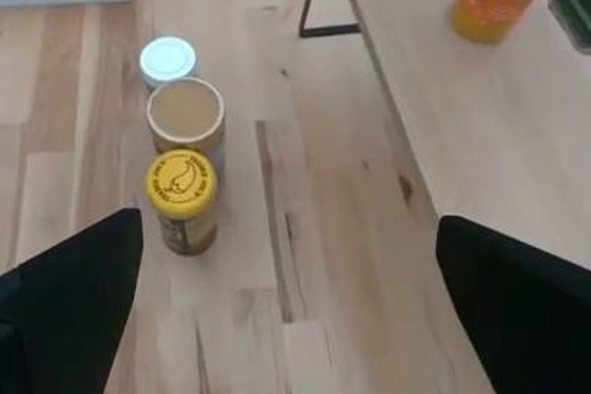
(1) When packing items in order from the camera's right side to its left side, would the gripper be packed before the yellow-lid jar seen at (180, 175)?
Solution: yes
(2) Are both of these false from the camera's view: 'the yellow-lid jar seen at (180, 175) is left of the gripper' and 'the gripper is right of the yellow-lid jar seen at (180, 175)'?
Solution: no
